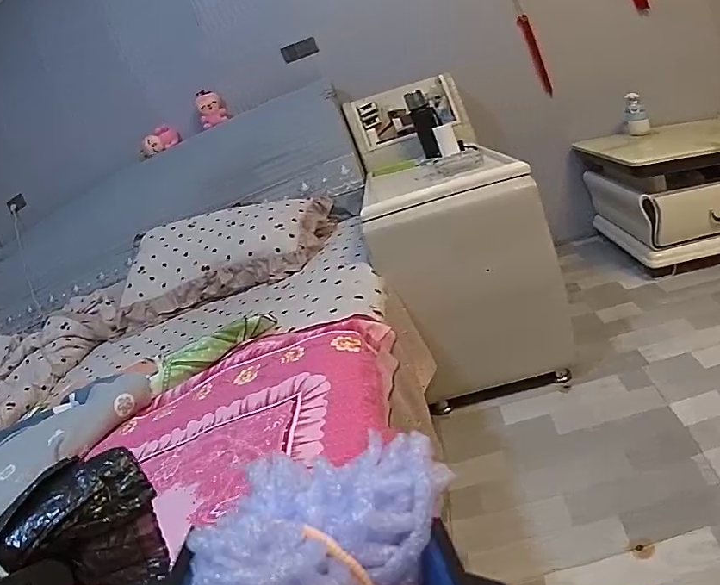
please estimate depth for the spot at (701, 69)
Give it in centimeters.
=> Around 207 centimeters.
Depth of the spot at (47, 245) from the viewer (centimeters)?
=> Around 231 centimeters.
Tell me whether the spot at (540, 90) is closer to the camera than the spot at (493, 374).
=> No.
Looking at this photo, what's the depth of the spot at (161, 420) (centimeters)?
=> Around 82 centimeters.
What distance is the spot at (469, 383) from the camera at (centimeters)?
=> Around 141 centimeters.
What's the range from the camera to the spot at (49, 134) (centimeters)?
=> Around 235 centimeters.
